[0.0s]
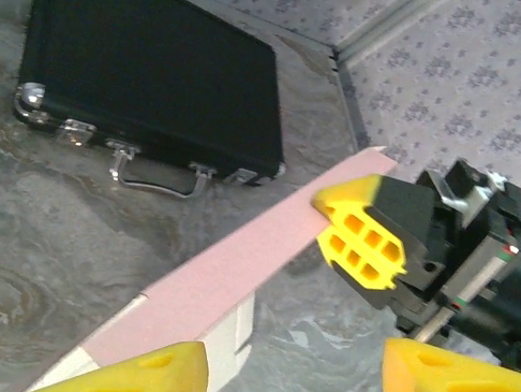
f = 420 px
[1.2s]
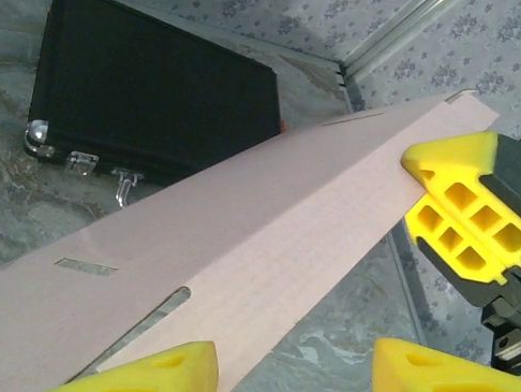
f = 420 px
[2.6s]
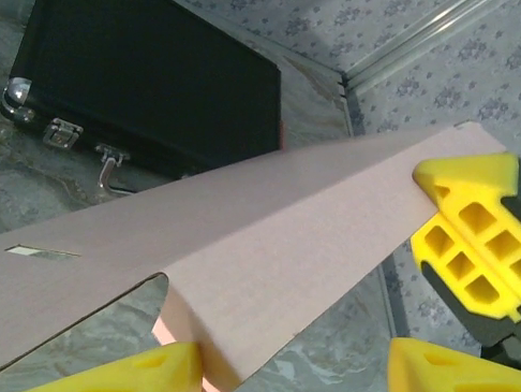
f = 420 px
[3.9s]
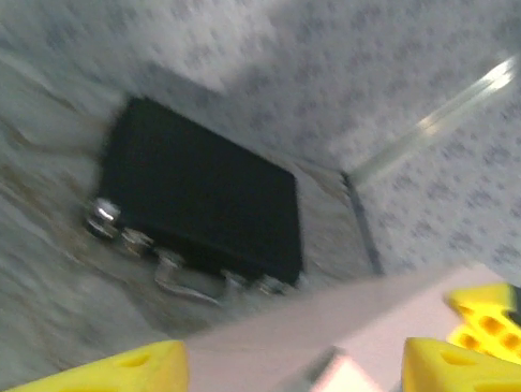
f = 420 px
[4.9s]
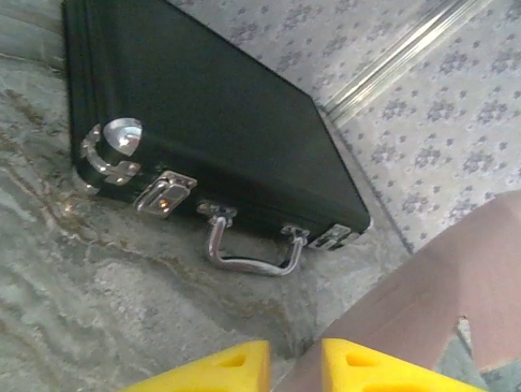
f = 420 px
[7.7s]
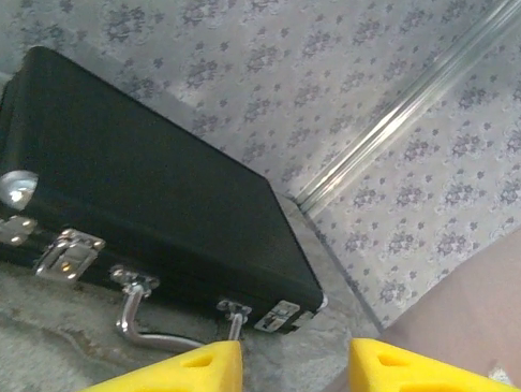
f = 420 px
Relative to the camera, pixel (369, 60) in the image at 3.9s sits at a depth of seventy-one centimetres.
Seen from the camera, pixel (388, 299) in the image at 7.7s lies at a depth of seventy-two centimetres.
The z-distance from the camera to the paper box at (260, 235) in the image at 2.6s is eleven centimetres.
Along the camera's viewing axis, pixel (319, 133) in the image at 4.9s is forty-eight centimetres out.
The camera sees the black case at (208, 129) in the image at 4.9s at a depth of thirty-one centimetres.
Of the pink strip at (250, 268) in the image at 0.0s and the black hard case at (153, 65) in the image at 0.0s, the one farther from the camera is the black hard case.
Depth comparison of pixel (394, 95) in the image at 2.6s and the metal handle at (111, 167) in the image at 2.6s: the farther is pixel (394, 95) in the image at 2.6s.
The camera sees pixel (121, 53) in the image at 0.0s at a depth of forty-four centimetres.
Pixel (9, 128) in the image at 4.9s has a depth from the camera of twenty-seven centimetres.
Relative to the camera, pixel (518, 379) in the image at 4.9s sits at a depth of sixty-three centimetres.
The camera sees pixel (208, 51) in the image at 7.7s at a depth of fifty-five centimetres.
